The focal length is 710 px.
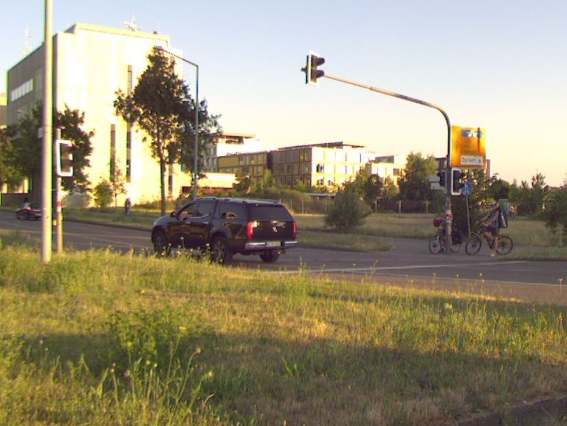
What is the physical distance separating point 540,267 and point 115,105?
108 ft

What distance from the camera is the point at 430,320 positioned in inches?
297

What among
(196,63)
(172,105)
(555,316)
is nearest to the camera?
(555,316)

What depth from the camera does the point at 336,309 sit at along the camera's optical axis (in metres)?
8.66

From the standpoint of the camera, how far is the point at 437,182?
87.4 ft

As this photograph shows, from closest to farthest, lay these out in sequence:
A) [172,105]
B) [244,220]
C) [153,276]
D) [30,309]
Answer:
[30,309]
[153,276]
[244,220]
[172,105]

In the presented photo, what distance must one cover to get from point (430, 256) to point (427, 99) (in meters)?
5.46

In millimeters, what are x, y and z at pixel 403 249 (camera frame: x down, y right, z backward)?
(1381, 4695, -27208)

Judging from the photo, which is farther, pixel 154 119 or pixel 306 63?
pixel 154 119

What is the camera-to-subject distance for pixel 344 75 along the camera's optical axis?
22.9 metres

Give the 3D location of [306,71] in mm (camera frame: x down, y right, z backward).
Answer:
(-4187, 770, -21775)

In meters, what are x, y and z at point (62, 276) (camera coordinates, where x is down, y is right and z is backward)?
(0.87, -3.12, -10.56)

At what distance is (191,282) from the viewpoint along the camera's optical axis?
10912 millimetres

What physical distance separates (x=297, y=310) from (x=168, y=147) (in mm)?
36078

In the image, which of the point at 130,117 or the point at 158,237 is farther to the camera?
the point at 130,117

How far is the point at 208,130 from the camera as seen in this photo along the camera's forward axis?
45381 millimetres

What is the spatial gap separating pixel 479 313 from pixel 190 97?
3955cm

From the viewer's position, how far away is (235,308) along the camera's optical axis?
352 inches

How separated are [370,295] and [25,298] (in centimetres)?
458

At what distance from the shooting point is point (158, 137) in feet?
152

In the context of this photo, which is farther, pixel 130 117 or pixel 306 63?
pixel 130 117

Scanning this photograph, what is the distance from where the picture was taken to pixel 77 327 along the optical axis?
7.59 m

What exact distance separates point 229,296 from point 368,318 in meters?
2.44
